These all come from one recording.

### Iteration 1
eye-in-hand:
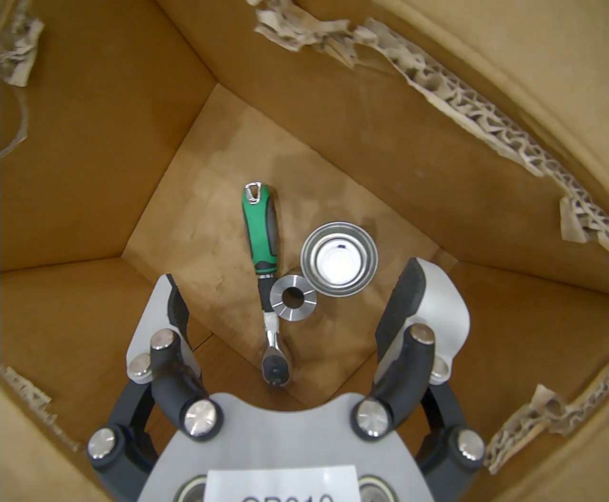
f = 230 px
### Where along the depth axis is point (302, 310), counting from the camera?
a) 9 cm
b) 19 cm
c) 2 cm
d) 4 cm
b)

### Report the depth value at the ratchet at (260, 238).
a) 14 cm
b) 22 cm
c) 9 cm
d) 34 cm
b)


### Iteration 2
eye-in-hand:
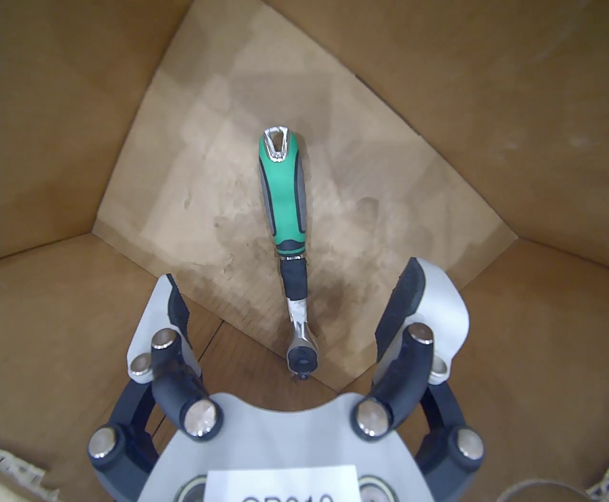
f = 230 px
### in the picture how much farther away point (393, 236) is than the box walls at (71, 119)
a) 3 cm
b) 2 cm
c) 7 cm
c)

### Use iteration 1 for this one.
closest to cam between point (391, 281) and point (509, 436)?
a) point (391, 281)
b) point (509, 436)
b)

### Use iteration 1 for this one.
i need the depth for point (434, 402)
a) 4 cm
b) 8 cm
b)

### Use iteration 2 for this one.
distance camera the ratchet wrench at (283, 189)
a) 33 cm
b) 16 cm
b)

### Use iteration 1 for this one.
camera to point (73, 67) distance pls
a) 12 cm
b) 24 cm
a)

